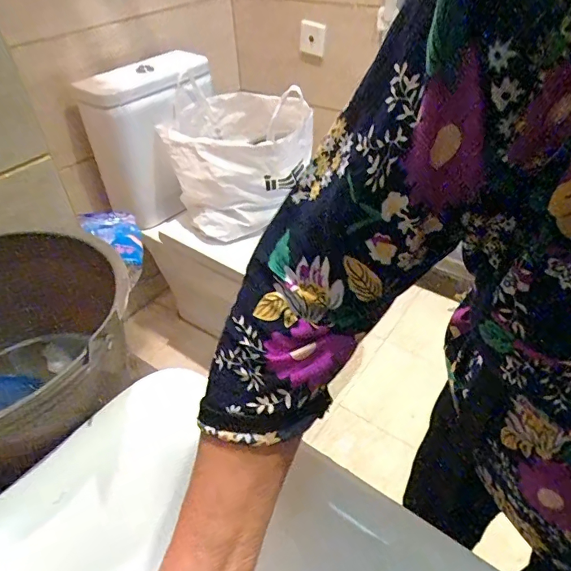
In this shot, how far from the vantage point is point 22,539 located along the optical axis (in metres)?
0.329

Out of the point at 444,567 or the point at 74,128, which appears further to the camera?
the point at 74,128

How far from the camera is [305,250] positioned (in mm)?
271

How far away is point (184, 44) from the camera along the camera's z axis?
0.868 metres

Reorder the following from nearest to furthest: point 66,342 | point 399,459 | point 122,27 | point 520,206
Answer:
point 520,206 < point 66,342 < point 122,27 < point 399,459

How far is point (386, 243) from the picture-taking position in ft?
0.794

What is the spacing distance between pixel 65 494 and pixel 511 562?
2.899 ft

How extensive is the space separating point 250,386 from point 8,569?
232mm

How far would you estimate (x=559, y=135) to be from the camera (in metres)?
0.184

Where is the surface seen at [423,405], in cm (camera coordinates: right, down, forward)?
(35.9, 31.2, 116.5)

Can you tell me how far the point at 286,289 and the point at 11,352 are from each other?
397 mm

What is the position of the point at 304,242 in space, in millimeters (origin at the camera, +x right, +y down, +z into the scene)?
(12, -26, 272)

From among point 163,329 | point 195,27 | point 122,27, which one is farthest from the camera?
point 163,329

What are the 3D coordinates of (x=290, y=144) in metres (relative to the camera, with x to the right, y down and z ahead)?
(0.010, -0.265, 0.843)

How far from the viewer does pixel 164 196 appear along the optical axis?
1099 mm

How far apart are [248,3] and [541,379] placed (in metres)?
0.969

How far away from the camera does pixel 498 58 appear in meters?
0.177

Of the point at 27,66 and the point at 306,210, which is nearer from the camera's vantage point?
the point at 306,210

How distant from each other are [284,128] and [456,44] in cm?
69.0

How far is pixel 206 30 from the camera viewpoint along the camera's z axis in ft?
3.004

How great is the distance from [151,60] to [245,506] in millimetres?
753

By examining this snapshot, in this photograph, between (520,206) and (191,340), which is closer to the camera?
(520,206)

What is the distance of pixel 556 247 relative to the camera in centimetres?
21.2
